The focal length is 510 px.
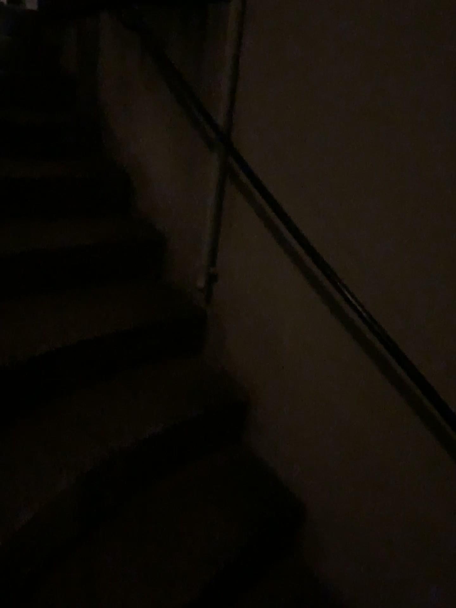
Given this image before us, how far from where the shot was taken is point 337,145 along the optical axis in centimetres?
125

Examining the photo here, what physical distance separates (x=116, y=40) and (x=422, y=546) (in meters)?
2.13

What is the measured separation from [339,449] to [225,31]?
1.26m

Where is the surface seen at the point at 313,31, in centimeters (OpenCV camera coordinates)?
(22, -66, 127)

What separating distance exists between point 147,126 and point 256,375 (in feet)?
3.53

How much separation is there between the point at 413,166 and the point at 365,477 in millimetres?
769

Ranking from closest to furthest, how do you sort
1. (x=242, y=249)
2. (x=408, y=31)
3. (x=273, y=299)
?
(x=408, y=31), (x=273, y=299), (x=242, y=249)

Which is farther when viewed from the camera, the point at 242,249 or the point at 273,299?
the point at 242,249

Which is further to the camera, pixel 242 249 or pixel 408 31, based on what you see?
pixel 242 249

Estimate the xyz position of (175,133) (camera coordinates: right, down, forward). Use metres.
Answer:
(-0.19, -0.60, 1.86)

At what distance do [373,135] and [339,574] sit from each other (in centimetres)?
116

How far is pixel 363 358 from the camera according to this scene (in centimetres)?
127

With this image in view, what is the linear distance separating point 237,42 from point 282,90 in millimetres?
253

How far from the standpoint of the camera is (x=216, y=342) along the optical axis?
5.96ft

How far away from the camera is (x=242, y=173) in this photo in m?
1.58

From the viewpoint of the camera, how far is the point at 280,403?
1555mm

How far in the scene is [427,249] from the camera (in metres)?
1.09

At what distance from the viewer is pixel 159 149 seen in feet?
6.46

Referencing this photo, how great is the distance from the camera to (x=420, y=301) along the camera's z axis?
44.0 inches

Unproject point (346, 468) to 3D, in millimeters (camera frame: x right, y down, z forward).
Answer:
(317, 452, 1353)

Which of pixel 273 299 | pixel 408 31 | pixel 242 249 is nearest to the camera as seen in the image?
pixel 408 31

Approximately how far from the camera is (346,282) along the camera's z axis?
128cm
